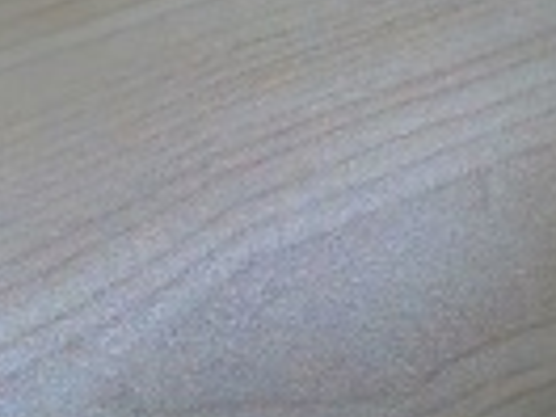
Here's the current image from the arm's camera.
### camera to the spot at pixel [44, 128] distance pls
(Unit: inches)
4.7 in.

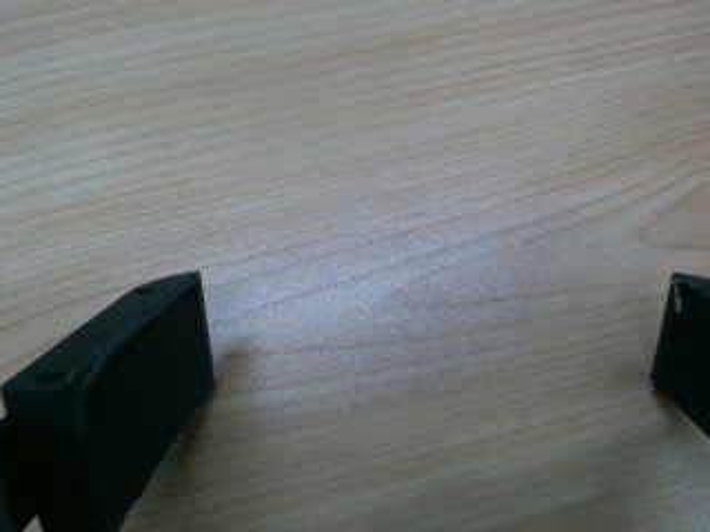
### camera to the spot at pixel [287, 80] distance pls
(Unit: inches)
5.4 in.

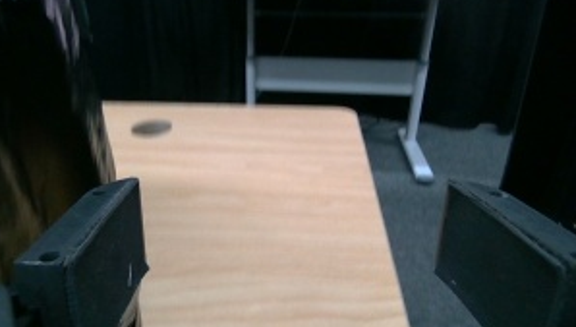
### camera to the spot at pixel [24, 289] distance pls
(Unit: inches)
2.4 in.

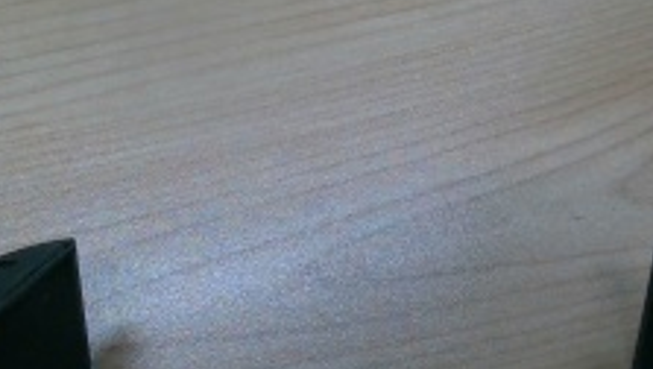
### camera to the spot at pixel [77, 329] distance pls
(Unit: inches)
3.2 in.

